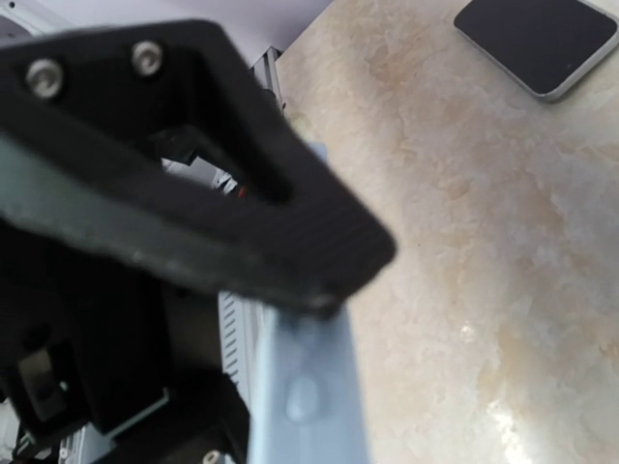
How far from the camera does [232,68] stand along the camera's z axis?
0.092 metres

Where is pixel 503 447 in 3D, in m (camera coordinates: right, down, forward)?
(0.103, 0.111, 0.233)

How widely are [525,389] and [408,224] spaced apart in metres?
0.147

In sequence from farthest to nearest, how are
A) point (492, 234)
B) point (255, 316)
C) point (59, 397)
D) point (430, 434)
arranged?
1. point (255, 316)
2. point (492, 234)
3. point (430, 434)
4. point (59, 397)

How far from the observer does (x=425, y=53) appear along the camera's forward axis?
41.2 centimetres

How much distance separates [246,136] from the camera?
3.14 inches

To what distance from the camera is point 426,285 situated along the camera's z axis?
0.316 meters

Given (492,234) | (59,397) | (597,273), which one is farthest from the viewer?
(492,234)

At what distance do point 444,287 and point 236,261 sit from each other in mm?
267

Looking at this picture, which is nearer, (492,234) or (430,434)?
(430,434)

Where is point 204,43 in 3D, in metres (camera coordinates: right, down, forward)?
(-0.021, -0.039, 0.096)

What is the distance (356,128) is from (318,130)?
5.9 cm

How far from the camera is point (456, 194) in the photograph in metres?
0.325

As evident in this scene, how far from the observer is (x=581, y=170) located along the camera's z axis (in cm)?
26.0

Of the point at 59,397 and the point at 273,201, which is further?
the point at 59,397

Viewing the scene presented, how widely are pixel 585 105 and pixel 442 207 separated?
114mm

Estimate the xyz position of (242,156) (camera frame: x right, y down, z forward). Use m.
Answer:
(-0.011, -0.013, 0.082)

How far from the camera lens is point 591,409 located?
20.8 cm

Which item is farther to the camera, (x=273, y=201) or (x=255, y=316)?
(x=255, y=316)

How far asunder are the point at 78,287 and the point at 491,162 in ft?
0.895

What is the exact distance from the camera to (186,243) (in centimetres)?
5.9

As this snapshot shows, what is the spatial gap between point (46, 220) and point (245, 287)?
0.032 meters

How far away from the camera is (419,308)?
1.025 ft
